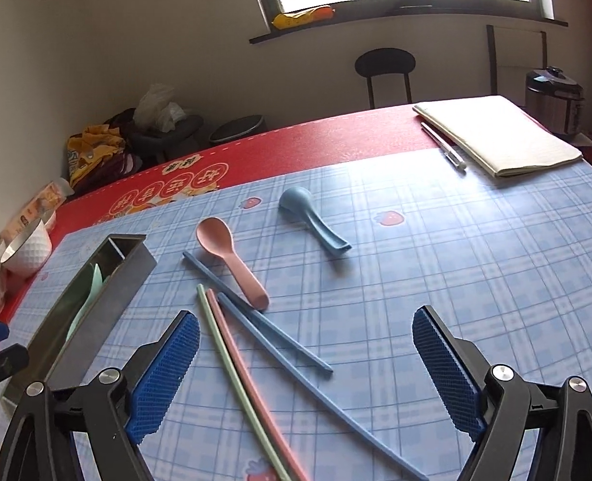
The range from the camera to point [533, 174] is 0.267 metres.
Looking through the camera, point [277, 375] is about 0.196 metres away.
Out of point [496, 189] and point [156, 98], the one further from the camera is point [156, 98].
Looking through the camera, point [109, 249] is about 0.351 metres away.
Measured from the camera, point [325, 264] is 0.266 metres away.
